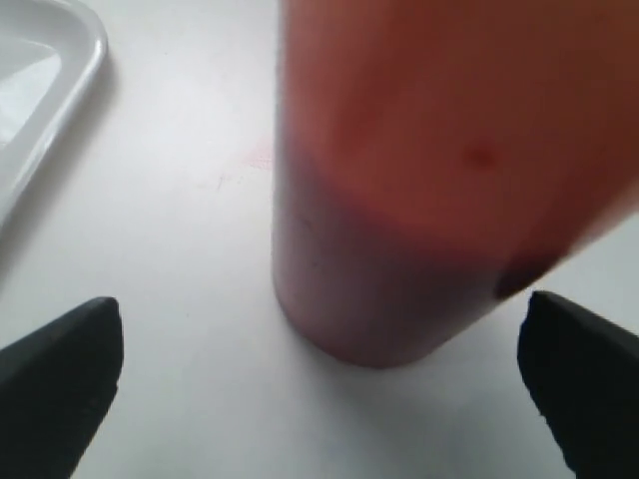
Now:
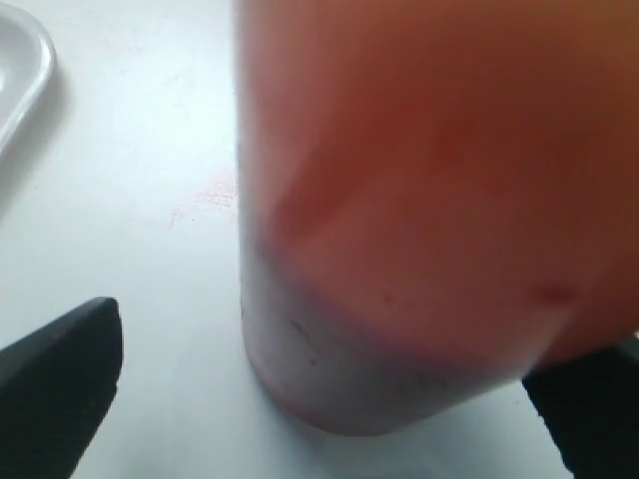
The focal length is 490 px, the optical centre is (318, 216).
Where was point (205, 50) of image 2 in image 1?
[241, 34]
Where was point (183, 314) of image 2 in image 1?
[236, 265]
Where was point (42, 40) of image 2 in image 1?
[95, 28]
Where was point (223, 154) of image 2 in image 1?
[263, 124]
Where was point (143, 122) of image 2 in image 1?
[188, 98]
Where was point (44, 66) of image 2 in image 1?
[97, 49]
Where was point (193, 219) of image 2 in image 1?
[239, 182]
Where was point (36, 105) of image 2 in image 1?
[92, 84]
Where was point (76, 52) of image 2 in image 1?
[124, 39]
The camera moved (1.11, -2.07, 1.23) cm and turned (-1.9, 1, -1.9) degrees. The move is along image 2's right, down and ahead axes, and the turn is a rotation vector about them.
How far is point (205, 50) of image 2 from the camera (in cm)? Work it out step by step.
Same point in image 1: (241, 34)
Lens distortion: small
With the camera's turn undone = (241, 34) rotated by (1.9, -1, 1.9) degrees = (238, 12)
Parallax in y = 12 - 50 = -38 px
Pixels from centre = 12 - 216 = -204 px
Depth = (focal length * move down - pixels from centre * move ahead) / parallax = (490 * (-2.07) - (-204) * 1.23) / (-38) = (-1014.3 - (-250.92)) / (-38) = -763.38 / (-38) = 20.1 cm
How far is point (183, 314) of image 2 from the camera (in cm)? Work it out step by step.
Same point in image 1: (236, 265)
Lens distortion: small
With the camera's turn undone = (236, 265) rotated by (1.9, -1, 1.9) degrees = (226, 246)
Parallax in y = 246 - 314 = -68 px
Pixels from centre = 246 - 216 = 30 px
Depth = (focal length * move down - pixels from centre * move ahead) / parallax = (490 * (-2.07) - 30 * 1.23) / (-68) = (-1014.3 - 36.9) / (-68) = -1051.2 / (-68) = 15.5 cm
